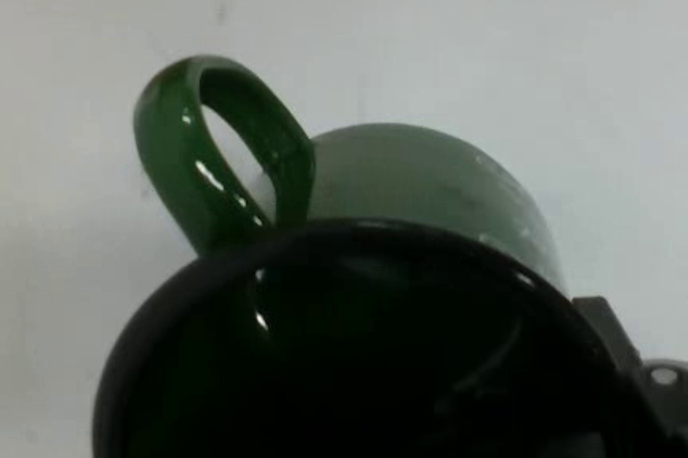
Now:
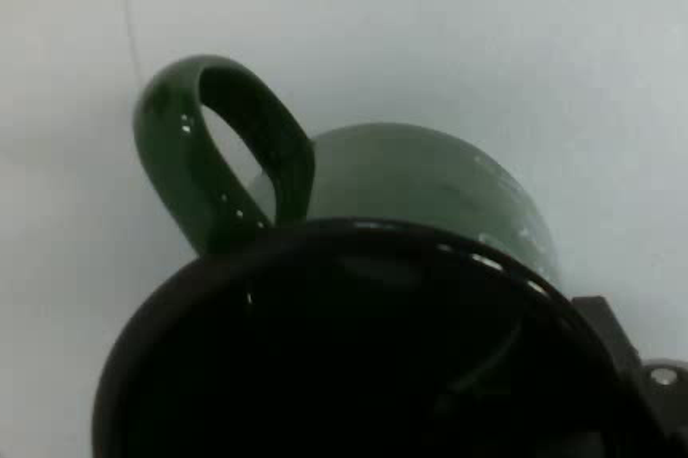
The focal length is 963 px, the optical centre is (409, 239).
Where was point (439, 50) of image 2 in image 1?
[612, 154]
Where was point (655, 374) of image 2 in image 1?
on the gripper
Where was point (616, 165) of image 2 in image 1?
out of view
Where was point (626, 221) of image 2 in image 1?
out of view
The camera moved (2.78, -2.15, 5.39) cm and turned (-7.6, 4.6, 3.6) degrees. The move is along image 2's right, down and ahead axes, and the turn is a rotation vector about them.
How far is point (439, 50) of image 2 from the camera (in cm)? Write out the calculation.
Match in image 1: (612, 154)
Lens distortion: small
With the camera's turn undone = (612, 154) rotated by (7.6, -4.6, -3.6) degrees = (526, 15)
Disparity in x = 526 - 439 = 87 px
Pixels from centre = 526 - 409 = 117 px
Depth = (focal length · move right - pixels from centre · move ahead) / disparity = (963 · 2.78 - 117 · 5.39) / 87 = (2677.14 - 630.63) / 87 = 2046.51 / 87 = 23.5 cm
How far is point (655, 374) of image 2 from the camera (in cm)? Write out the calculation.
Match in image 1: it moves with the camera, so can't triangulate
Estimated depth ≈ 15.5 cm
